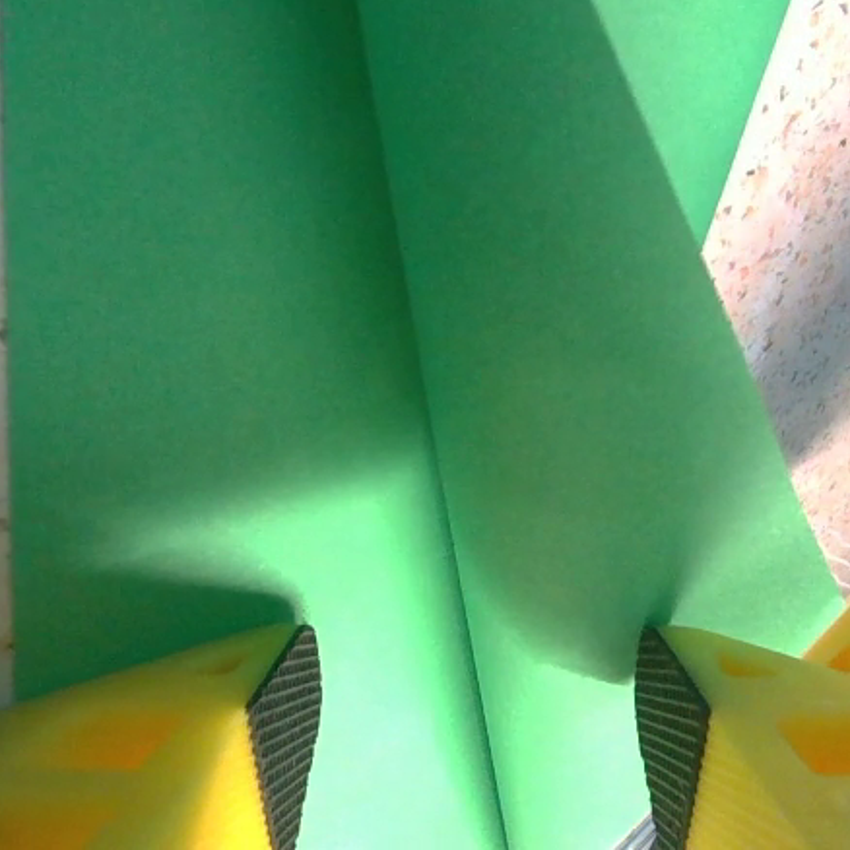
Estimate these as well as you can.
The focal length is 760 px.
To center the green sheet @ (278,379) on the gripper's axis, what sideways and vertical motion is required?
Left: 1.9 cm, then up: 4.0 cm

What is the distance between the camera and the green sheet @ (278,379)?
7.3 cm

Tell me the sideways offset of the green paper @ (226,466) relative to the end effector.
Left: 2.4 cm

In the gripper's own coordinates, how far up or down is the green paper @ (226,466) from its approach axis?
Up: 3.2 cm

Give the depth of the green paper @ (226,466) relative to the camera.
7.4 cm

